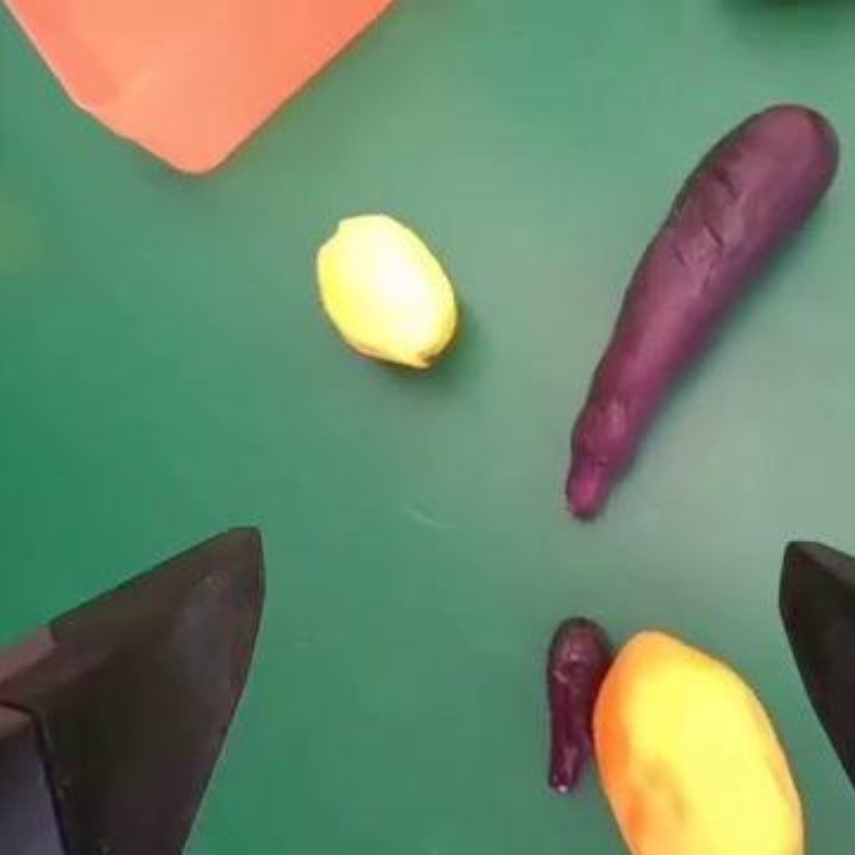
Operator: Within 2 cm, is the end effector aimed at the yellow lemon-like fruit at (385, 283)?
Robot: No
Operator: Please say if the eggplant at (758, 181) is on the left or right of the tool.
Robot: Right
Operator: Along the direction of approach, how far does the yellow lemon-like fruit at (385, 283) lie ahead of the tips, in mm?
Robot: About 198 mm
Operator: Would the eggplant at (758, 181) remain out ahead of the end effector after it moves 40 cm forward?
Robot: No
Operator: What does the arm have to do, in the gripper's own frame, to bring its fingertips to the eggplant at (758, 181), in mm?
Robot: 91 mm to the right, 44 mm up and 180 mm forward
